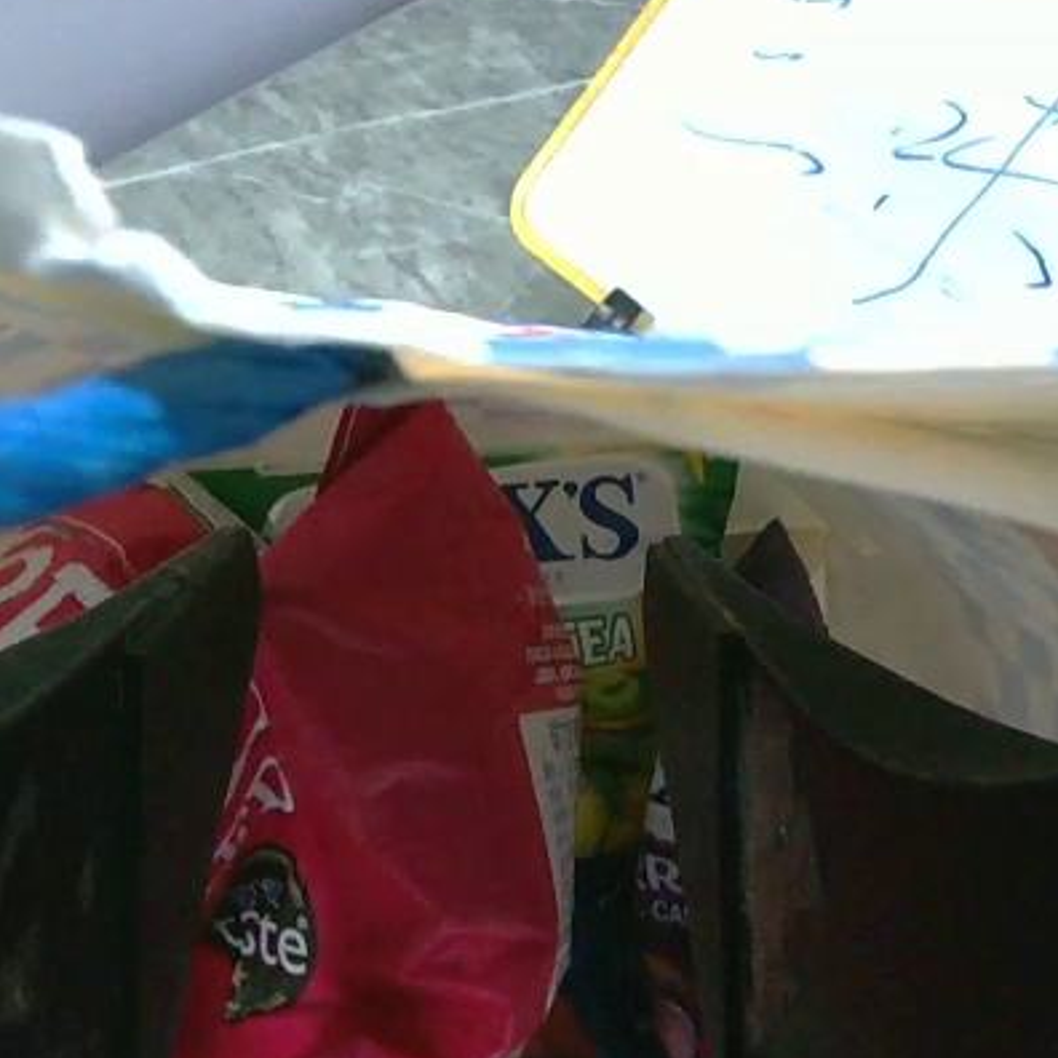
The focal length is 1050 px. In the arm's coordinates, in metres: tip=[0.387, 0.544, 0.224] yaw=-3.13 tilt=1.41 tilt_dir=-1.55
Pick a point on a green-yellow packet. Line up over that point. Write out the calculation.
Green-yellow packet: pixel (623, 565)
Spot straight below the gripper: (509, 814)
Offset right in the image: about 0.030 m
Offset up in the image: about 0.035 m
Image right, in the arm's axes = (cos(yaw), sin(yaw)) = (cos(-3.13), sin(-3.13)) = (-1.000, -0.012)
Image up, in the arm's axes = (-sin(yaw), cos(yaw)) = (0.012, -1.000)
Move = offset right * image right + offset up * image up = 0.030 * (-1.000, -0.012) + 0.035 * (0.012, -1.000) = (-0.030, -0.035) m
Goal = tip + move = (0.387, 0.544) + (-0.030, -0.035) = (0.357, 0.509) m
Distance to move = sqrt((-0.030)^2 + (-0.035)^2) = 0.046 m
Lined up before moving (within 0.02 m)? 0.046 >= 0.02, so no
